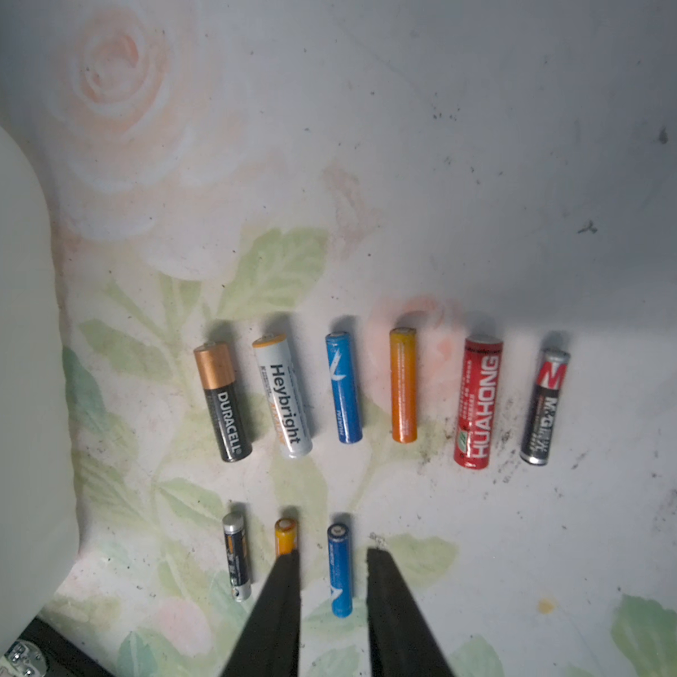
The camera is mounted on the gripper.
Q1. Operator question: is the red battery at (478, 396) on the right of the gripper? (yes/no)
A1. yes

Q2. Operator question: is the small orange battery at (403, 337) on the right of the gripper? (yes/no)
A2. yes

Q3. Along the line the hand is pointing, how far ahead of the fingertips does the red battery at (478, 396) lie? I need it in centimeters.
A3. 5.7

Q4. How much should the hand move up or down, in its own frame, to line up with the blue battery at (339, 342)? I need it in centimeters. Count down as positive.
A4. -2.3

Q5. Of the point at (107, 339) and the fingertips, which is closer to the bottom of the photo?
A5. the fingertips

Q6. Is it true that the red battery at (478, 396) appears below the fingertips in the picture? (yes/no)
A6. no

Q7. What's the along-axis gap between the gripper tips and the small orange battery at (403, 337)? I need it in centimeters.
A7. 6.8

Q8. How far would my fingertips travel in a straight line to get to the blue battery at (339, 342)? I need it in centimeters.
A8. 7.5

